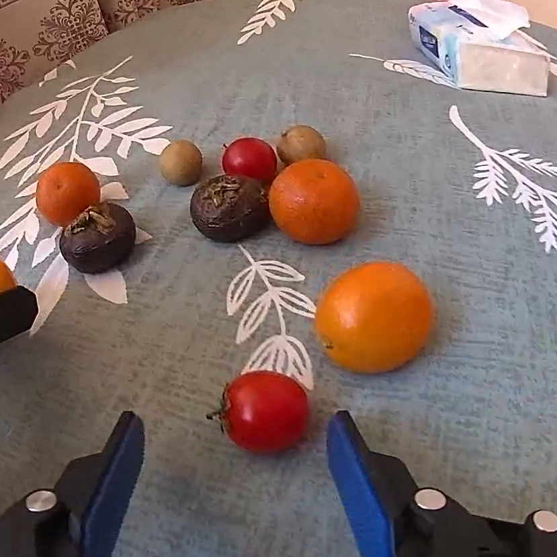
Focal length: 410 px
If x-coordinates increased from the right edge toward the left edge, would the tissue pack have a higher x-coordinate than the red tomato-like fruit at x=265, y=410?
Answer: No
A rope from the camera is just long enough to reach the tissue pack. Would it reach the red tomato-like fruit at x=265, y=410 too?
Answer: Yes
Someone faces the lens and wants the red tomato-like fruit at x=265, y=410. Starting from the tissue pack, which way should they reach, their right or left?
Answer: Right
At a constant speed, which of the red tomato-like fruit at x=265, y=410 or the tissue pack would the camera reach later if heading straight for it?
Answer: The tissue pack
